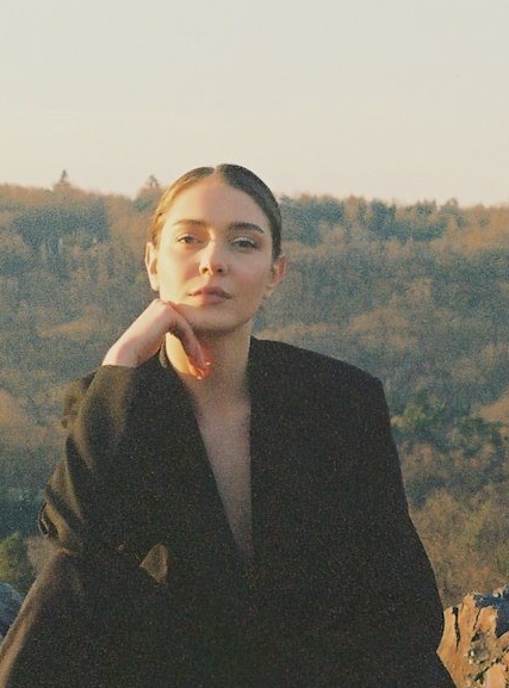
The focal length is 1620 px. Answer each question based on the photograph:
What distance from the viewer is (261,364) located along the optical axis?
11.2 ft

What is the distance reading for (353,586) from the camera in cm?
330

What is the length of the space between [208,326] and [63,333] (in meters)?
53.7

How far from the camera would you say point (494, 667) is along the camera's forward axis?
17.6 feet

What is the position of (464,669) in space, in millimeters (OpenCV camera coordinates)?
(714, 1106, 5557)

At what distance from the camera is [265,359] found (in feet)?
11.2

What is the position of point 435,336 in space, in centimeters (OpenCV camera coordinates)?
(636, -25, 5698)

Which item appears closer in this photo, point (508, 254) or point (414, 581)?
point (414, 581)

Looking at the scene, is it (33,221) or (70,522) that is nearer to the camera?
(70,522)

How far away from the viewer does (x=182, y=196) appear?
3.32 metres

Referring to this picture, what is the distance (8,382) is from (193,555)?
4994 centimetres

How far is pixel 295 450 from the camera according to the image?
3337 mm

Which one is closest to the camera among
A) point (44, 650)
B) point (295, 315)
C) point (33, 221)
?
point (44, 650)

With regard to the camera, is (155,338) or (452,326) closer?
(155,338)

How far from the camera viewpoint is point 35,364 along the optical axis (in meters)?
54.3

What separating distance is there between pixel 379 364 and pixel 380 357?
0.99m

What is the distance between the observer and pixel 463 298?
200ft

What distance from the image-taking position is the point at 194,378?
11.1ft

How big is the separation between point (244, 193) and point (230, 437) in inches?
20.1

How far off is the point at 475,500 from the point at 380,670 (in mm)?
30966

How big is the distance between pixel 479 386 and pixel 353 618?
50.5 m

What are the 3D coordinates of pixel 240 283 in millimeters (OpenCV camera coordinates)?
(-29, -123, 3270)

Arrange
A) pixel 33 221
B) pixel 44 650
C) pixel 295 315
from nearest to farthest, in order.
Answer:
pixel 44 650 → pixel 295 315 → pixel 33 221
